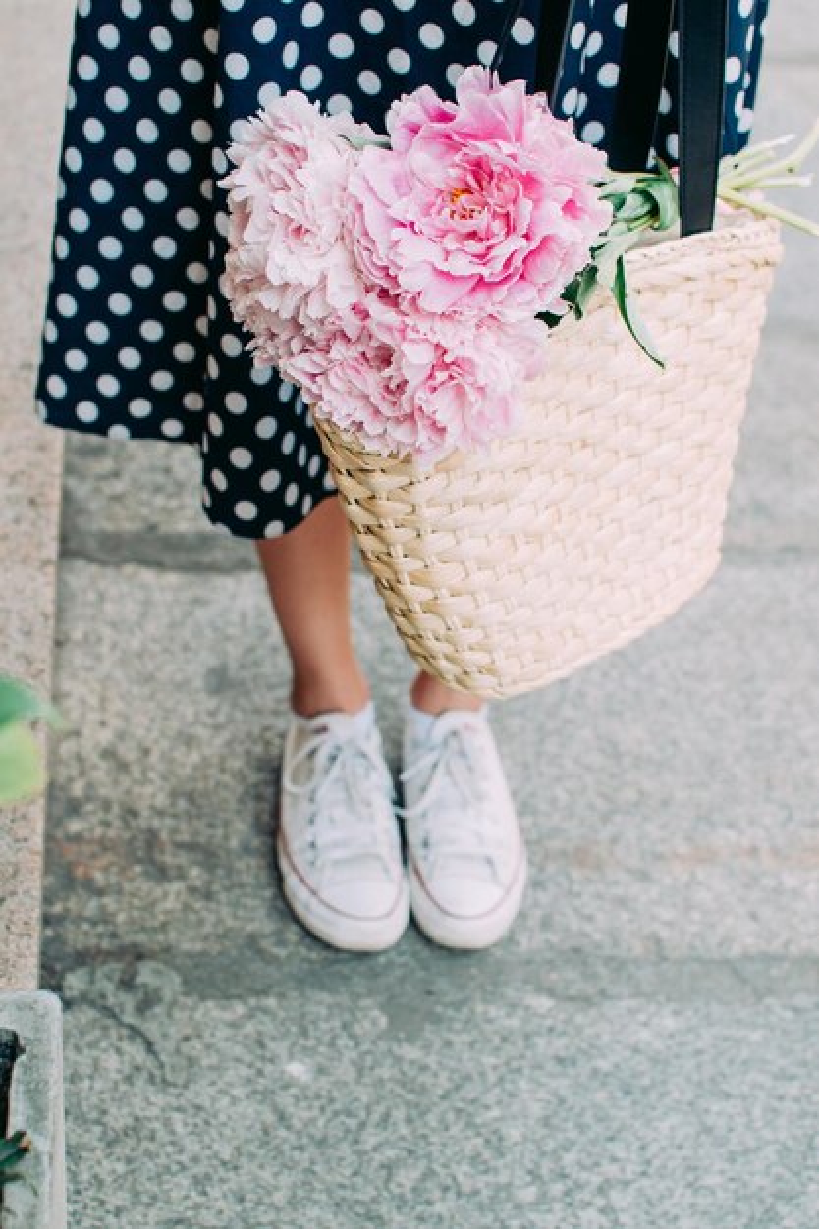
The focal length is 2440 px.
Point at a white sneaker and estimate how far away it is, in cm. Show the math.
Pixel: (340, 833)
Edges: (325, 713), (358, 951)
Apparent size = √((358 − 325)² + (951 − 713)²) = 240 px
Real size ≈ 18.1 cm
Depth = focal length × real size / apparent size = 2440 × 18.1 / 240 = 184.0 cm
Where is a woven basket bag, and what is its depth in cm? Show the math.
Pixel: (576, 481)
Edges: (415, 658), (776, 226)
Apparent size = √((776 − 415)² + (658 − 226)²) = 563 px
Real size ≈ 34.8 cm
Depth = focal length × real size / apparent size = 2440 × 34.8 / 563 = 150.8 cm
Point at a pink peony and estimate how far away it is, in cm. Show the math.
Pixel: (478, 201)
Edges: (350, 209), (598, 193)
Apparent size = √((598 − 350)² + (209 − 193)²) = 249 px
Real size ≈ 13.6 cm
Depth = focal length × real size / apparent size = 2440 × 13.6 / 249 = 133.3 cm
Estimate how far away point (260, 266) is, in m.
1.366
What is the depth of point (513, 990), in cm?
178.1
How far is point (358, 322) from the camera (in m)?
1.351
